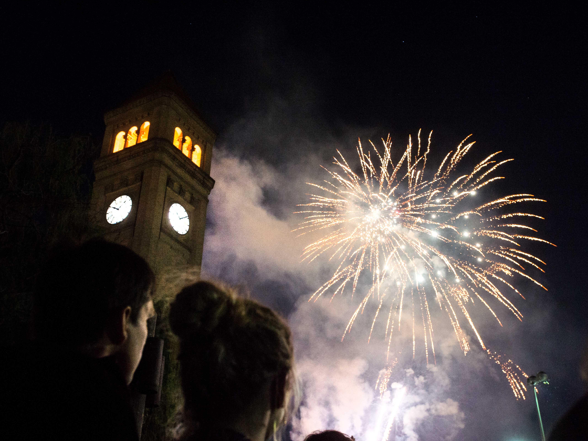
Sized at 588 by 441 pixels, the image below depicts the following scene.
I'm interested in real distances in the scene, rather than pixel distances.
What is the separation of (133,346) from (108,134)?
35.6m

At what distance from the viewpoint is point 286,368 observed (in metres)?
2.07

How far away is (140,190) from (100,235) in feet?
49.2

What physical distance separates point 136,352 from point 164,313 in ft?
2.03

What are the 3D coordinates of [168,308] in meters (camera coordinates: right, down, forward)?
(-0.63, 0.44, 2.44)

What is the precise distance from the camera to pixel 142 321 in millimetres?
2427

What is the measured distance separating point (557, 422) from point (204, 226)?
33.3m

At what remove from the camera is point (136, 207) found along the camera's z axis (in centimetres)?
2982

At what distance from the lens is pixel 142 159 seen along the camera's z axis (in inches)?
1226

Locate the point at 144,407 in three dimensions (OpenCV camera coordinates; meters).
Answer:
(-1.16, 1.45, 3.78)

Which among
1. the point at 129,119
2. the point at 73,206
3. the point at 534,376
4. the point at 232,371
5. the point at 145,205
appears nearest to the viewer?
the point at 232,371

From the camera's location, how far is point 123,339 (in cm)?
222

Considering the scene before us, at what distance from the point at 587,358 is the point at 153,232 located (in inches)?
1139

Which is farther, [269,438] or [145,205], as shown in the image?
[145,205]

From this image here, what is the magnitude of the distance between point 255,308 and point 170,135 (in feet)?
105

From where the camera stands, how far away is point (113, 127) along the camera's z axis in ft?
115

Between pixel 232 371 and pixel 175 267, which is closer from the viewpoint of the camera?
pixel 232 371

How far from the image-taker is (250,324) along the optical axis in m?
2.08

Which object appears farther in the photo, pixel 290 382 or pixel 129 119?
pixel 129 119

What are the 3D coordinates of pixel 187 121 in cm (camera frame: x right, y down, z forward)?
(-764, -709, 3516)

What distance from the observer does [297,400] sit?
2456 millimetres

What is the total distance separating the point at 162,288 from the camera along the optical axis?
9.42ft

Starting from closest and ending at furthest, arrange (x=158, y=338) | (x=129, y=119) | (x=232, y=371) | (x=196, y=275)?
(x=232, y=371), (x=196, y=275), (x=158, y=338), (x=129, y=119)
